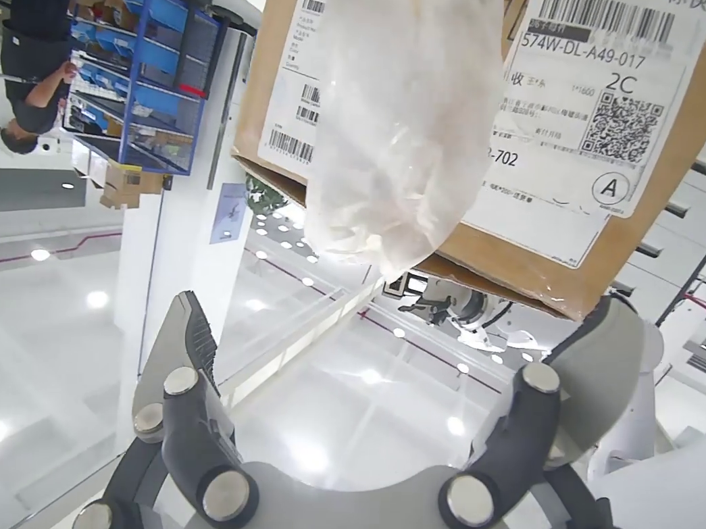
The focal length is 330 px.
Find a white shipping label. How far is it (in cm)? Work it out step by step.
Pixel: (611, 37)
Edge pixels: (511, 50), (677, 109)
Span in pixels = sqrt((677 - 511)**2 + (109 - 50)**2) = 176 px
True span ~ 7.6 cm
Depth = focal length * true span / span in pixels = 330 * 7.6 / 176 = 14.2 cm
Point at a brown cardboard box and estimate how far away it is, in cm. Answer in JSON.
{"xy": [494, 265], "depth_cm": 17.5}
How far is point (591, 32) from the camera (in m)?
0.14
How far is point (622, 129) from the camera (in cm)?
13.9
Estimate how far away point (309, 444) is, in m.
3.72
